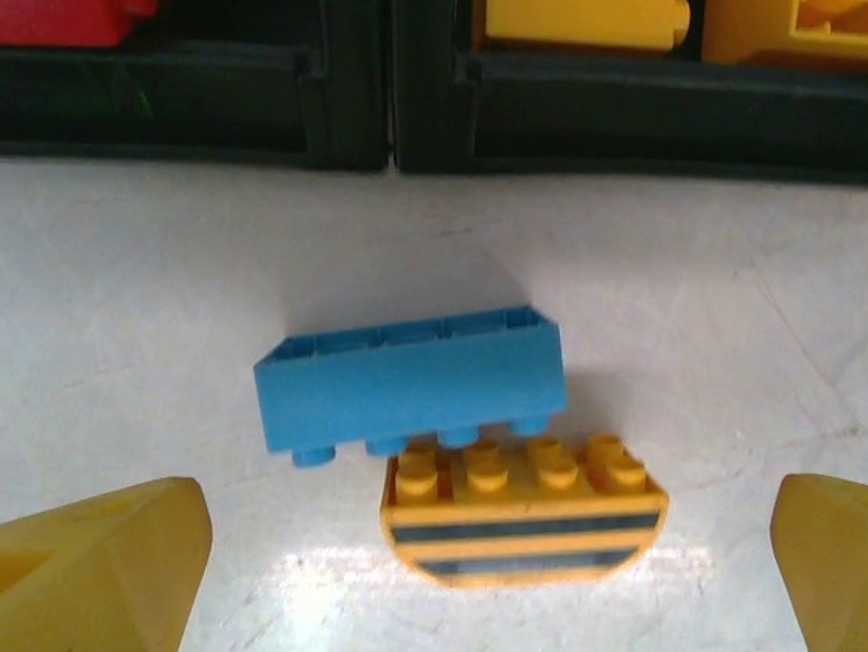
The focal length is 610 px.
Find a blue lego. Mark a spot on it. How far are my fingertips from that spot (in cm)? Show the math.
Where the fingertips would meet: at (489, 511), depth ≈ 9.3 cm
Blue lego: at (385, 386), depth ≈ 12.6 cm
Forward = object depth - fingertip depth = 12.6 - 9.3 = 3.3 cm
Right of the fingertips ≈ -2.1 cm
Down from the fingertips ≈ -1.3 cm
Straight-line distance = sqrt(forward^2 + right^2 + down^2) = sqrt(3.3^2 + (-2.1)^2 + (-1.3)^2) = 4.1 cm
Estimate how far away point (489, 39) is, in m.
0.119
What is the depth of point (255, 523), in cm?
15.7
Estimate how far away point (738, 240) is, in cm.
16.4
